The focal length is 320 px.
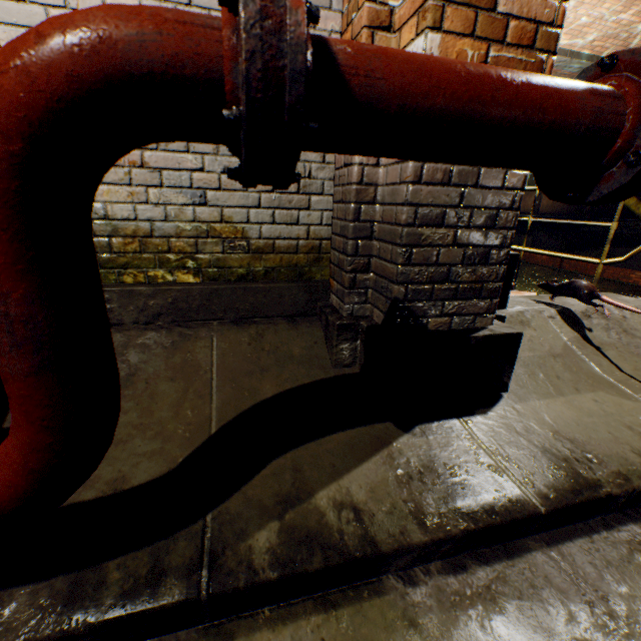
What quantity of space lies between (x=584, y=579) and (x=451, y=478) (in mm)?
505

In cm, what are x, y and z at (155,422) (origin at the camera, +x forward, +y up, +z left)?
(151, -48, 78)

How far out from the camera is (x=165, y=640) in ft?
3.06

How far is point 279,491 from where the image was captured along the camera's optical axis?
4.14 feet

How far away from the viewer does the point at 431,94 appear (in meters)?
0.69

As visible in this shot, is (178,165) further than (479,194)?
Yes

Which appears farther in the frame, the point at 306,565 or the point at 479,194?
the point at 479,194

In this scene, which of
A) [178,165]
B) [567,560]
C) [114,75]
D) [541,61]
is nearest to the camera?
[114,75]

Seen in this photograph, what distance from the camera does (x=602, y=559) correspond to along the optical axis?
1.20 m

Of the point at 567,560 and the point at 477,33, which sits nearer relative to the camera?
the point at 567,560

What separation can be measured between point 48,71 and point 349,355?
5.31ft

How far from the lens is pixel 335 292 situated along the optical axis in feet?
6.81

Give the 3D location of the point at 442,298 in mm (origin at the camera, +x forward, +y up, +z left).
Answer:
(1715, 115, -651)

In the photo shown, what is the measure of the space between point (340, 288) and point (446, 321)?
639 mm

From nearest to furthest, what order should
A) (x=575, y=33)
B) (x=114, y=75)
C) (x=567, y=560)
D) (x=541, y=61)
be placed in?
(x=114, y=75) < (x=567, y=560) < (x=541, y=61) < (x=575, y=33)

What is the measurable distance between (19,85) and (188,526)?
1251mm

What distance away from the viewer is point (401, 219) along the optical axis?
1.53 metres

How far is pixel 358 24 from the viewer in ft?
4.96

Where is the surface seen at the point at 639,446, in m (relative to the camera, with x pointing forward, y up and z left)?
(1.61, -0.63, -1.60)

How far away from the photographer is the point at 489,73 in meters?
0.73

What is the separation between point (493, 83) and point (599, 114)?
1.07ft

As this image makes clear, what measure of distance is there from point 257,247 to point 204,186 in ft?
1.50

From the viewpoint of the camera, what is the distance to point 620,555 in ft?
4.00
